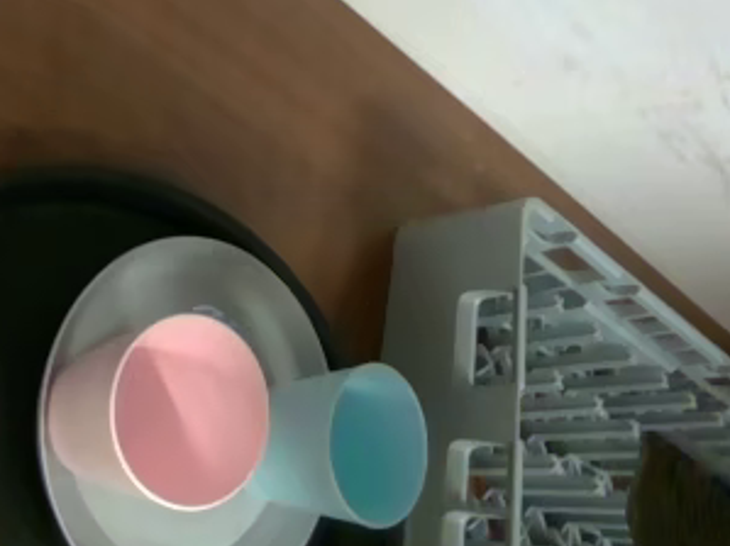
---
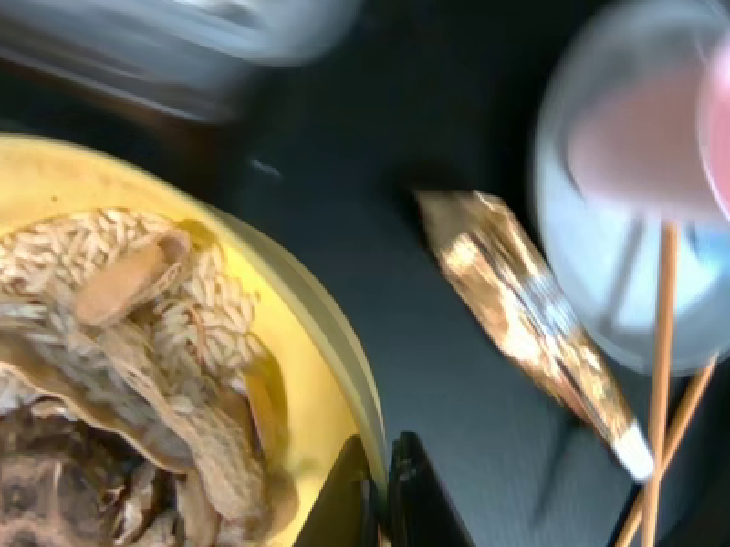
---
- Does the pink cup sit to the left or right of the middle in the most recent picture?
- right
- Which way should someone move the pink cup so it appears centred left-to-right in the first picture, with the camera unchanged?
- right
